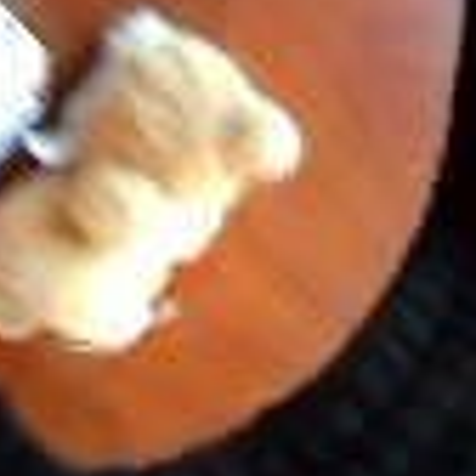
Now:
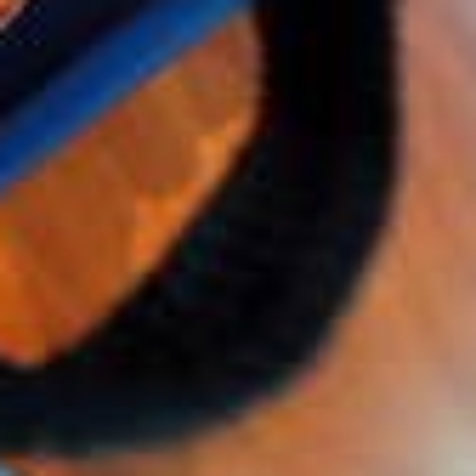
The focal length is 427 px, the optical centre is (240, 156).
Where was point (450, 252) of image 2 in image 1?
hidden
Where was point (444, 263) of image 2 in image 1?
hidden
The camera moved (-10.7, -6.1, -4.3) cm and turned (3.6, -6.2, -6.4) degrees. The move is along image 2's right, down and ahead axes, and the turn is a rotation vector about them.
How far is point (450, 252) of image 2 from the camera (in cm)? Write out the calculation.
Same point in image 1: hidden, so can't triangulate
Depth ≈ 25.9 cm
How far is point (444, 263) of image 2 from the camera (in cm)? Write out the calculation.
Same point in image 1: hidden, so can't triangulate
Depth ≈ 26.1 cm
